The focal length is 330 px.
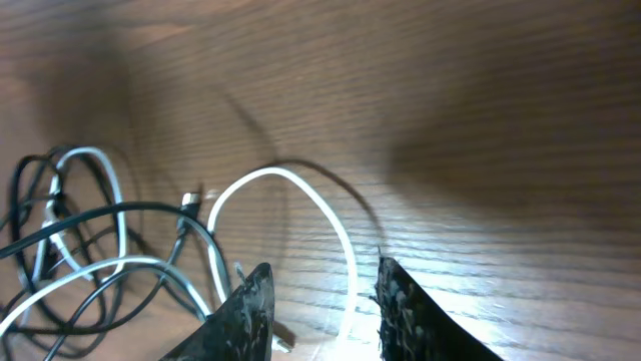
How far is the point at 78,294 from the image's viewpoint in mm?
256

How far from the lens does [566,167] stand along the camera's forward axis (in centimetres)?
11.7

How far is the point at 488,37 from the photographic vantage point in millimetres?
126

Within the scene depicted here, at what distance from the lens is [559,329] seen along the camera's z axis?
0.396 ft

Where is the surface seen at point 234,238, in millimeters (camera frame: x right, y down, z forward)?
(-47, 33, 185)

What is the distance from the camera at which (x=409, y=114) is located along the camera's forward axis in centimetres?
14.0

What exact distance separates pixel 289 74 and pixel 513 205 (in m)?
0.116

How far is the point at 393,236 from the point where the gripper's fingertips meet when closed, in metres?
0.062

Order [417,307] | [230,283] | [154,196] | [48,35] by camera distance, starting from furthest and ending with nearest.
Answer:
[48,35] > [154,196] > [230,283] > [417,307]

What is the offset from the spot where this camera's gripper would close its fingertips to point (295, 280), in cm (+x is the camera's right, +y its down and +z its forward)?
(-1.1, 1.8, 7.4)

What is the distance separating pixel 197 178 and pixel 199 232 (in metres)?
0.032

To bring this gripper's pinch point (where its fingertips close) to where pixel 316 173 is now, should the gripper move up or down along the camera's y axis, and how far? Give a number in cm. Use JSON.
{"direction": "up", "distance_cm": 3.7}

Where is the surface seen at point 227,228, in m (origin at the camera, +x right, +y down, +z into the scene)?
(-0.051, 0.028, 0.187)

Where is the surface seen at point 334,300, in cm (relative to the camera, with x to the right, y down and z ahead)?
(0.8, 6.0, 16.0)

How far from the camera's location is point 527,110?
0.122 m

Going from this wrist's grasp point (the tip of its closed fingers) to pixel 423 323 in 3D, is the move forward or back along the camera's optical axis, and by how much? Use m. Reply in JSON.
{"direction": "back", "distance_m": 0.032}

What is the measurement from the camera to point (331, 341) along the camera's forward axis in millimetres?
162

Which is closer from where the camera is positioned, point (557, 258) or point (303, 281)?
point (557, 258)

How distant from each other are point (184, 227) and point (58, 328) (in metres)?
0.173

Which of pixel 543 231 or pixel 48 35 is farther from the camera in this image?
pixel 48 35

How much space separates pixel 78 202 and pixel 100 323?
0.094 meters

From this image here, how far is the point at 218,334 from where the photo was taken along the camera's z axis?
6.1 cm

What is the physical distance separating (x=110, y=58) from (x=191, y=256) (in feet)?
0.488

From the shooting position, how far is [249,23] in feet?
0.567

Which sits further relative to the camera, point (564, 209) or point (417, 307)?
point (564, 209)

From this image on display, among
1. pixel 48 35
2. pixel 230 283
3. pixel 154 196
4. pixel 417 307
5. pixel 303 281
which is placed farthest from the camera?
pixel 48 35

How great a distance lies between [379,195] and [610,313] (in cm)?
9.2
